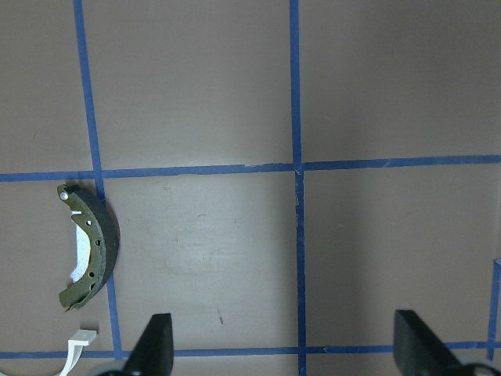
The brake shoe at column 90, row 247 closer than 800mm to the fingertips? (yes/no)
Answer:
yes
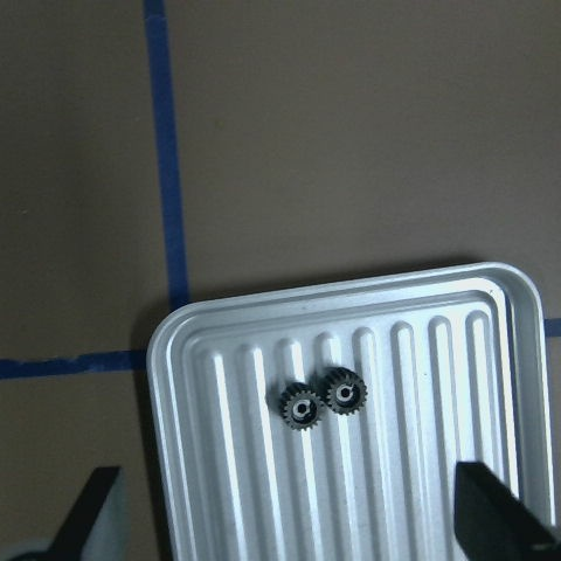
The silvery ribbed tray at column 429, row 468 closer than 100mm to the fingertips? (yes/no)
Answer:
no
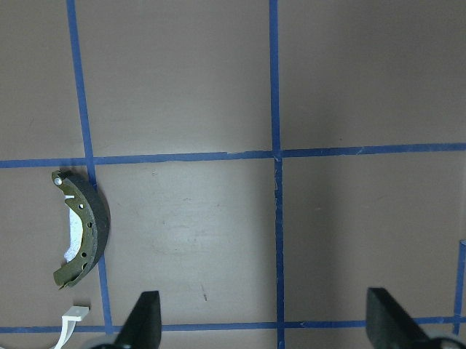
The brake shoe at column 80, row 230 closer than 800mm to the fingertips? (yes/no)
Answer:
yes
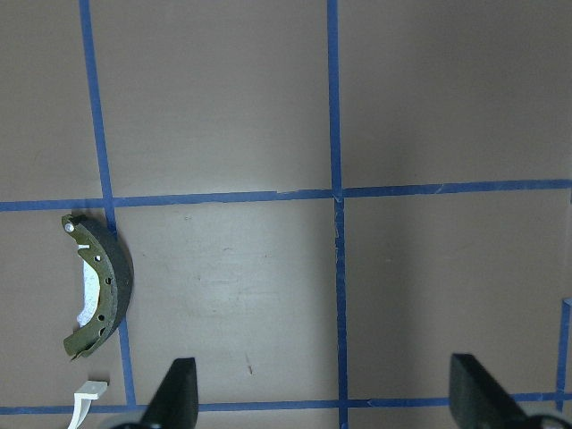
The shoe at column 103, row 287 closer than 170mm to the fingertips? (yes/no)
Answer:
no
